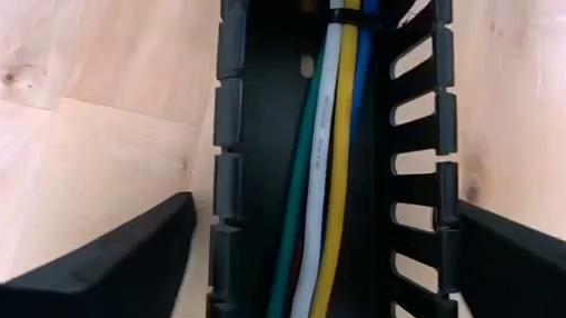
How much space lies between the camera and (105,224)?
10.7cm

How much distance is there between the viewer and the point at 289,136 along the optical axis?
11.2 cm

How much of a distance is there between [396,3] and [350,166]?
0.050m

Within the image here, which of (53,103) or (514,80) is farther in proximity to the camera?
(514,80)

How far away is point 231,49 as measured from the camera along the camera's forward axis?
0.078 m

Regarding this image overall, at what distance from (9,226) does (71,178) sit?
0.070ft

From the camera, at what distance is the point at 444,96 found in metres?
0.089

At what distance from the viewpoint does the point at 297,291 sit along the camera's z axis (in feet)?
0.344

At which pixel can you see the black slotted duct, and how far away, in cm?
[370, 192], 11.5 cm

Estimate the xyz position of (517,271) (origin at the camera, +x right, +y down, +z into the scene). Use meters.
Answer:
(0.047, 0.023, 0.072)

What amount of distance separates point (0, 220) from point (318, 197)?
0.092m

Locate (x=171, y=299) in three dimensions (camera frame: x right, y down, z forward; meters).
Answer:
(-0.027, 0.034, 0.088)

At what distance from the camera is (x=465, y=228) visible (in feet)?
0.291

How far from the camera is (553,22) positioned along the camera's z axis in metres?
0.134

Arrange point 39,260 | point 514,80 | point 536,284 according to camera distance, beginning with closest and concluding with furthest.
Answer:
point 536,284 → point 39,260 → point 514,80

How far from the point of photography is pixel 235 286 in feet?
0.263

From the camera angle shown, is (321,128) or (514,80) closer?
(321,128)

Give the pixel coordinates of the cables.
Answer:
[341, 147]

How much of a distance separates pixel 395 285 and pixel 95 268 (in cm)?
8.0
